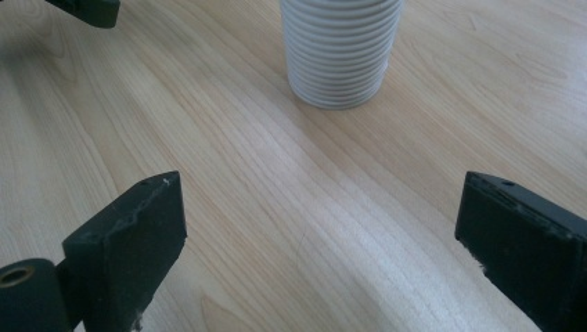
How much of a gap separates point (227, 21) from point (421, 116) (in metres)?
0.189

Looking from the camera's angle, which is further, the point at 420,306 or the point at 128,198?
the point at 420,306

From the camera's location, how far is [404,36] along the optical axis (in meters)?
0.248

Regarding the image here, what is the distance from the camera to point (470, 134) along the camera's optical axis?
0.653 ft

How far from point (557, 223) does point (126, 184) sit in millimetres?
215

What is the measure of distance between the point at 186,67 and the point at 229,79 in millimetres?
41

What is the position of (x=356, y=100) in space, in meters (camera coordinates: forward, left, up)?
(0.209, -0.044, 0.045)

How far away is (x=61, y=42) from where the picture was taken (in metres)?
0.276

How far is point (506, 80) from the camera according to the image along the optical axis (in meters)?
0.219

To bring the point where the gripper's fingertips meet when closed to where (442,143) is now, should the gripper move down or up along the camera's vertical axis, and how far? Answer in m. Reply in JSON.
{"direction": "up", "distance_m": 0.021}

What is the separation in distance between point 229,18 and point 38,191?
204 mm

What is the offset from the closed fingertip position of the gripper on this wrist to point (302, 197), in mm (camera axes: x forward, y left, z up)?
(74, 3, -13)

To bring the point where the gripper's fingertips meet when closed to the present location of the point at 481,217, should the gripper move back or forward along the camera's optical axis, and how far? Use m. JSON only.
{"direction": "back", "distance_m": 0.030}

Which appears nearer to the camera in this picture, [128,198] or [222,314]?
[128,198]

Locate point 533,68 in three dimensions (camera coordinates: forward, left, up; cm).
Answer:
(22.3, -18.0, 7.3)

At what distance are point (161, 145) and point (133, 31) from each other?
13.9 centimetres

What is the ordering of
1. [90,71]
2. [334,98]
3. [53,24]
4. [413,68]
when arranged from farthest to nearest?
[53,24]
[90,71]
[413,68]
[334,98]

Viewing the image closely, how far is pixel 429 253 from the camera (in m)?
0.165

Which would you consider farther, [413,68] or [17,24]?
[17,24]

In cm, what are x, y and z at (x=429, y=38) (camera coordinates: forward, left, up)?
(24.5, -11.2, 10.4)

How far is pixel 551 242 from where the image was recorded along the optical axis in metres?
0.063

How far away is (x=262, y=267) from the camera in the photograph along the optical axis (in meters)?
0.168

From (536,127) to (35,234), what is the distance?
1.085 ft

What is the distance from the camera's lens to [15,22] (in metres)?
0.295

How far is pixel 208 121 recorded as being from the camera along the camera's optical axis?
0.220 meters

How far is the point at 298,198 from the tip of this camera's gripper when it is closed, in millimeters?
75

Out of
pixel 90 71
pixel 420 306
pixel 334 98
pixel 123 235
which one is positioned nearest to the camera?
pixel 123 235
